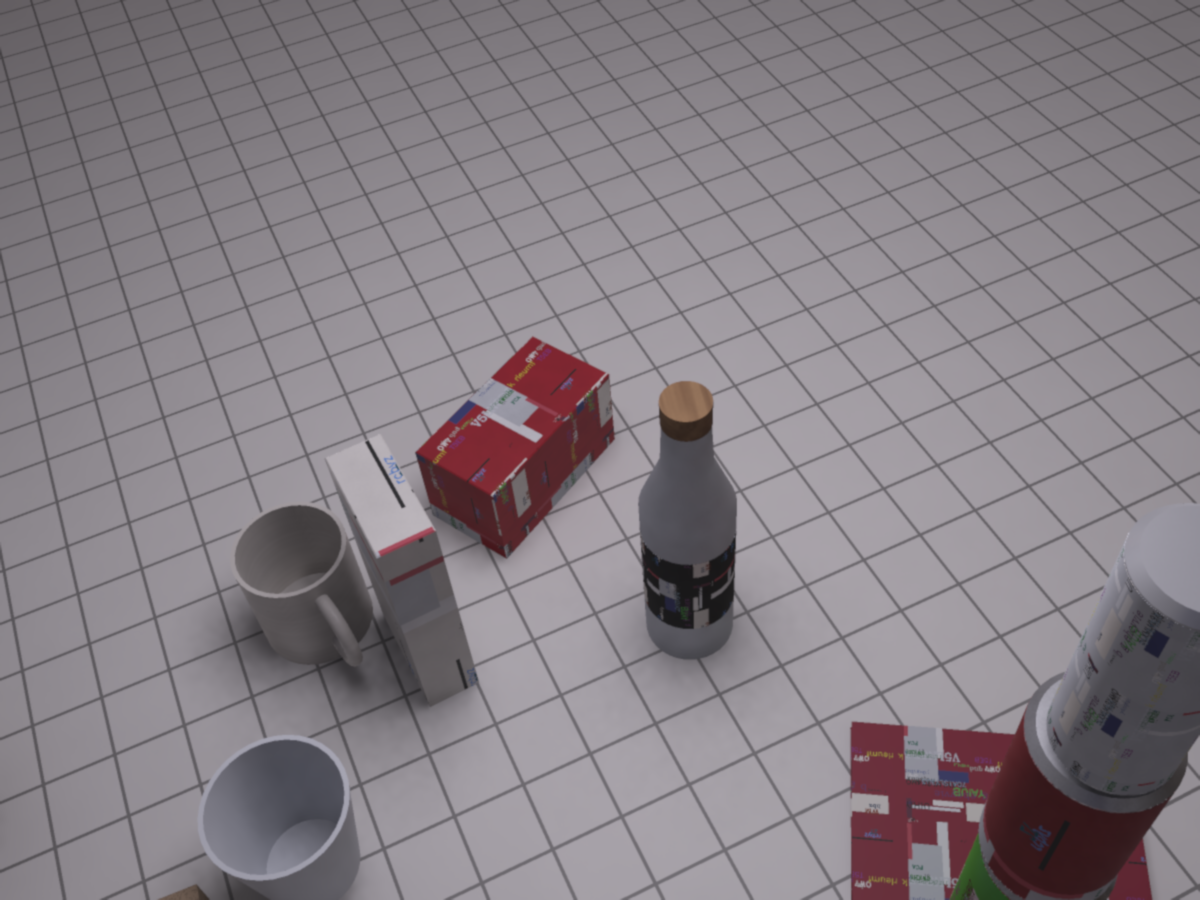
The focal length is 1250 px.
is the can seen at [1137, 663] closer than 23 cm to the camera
no

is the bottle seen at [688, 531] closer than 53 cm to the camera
no

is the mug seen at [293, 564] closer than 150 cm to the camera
yes

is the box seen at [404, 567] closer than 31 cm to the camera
no

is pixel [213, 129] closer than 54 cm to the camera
no

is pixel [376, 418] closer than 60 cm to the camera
no

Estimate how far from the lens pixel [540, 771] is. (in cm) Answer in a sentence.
Its depth is about 80.1 cm.

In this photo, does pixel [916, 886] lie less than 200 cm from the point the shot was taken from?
yes

